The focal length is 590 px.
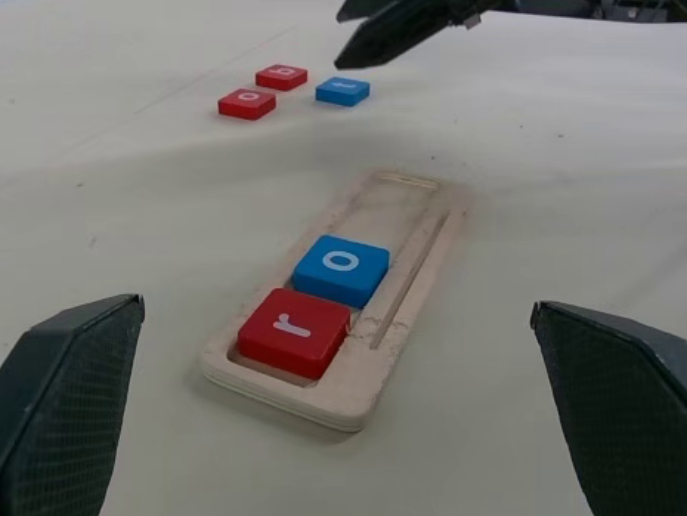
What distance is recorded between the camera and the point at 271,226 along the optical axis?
28.2cm

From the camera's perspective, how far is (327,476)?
0.168 meters

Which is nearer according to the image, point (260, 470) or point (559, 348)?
point (559, 348)

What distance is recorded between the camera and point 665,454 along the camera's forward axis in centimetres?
6.9

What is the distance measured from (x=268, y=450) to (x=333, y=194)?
167 millimetres

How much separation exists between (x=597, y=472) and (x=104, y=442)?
71mm

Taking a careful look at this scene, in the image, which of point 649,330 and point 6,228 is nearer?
point 649,330

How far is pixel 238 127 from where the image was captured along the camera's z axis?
0.390 m

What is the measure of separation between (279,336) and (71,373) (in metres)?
0.129

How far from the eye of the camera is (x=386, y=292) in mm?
233

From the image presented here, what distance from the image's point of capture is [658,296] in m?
0.251

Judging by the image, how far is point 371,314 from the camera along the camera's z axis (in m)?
0.221

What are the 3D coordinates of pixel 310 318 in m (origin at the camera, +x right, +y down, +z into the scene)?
(-0.012, 0.021, 0.206)

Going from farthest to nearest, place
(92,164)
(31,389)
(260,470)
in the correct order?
(92,164), (260,470), (31,389)

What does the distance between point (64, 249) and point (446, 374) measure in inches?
6.96

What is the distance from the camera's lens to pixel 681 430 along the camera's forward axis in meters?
0.067

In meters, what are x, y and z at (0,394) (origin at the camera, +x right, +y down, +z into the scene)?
(-0.039, 0.015, 0.063)

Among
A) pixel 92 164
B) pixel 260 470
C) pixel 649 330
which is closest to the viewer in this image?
pixel 649 330

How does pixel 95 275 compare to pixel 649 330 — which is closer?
pixel 649 330

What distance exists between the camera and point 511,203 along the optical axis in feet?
1.027

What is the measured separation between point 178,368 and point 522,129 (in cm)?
29.0

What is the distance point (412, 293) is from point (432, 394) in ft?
0.162

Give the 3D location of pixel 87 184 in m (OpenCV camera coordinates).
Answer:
(-0.140, -0.041, 0.312)
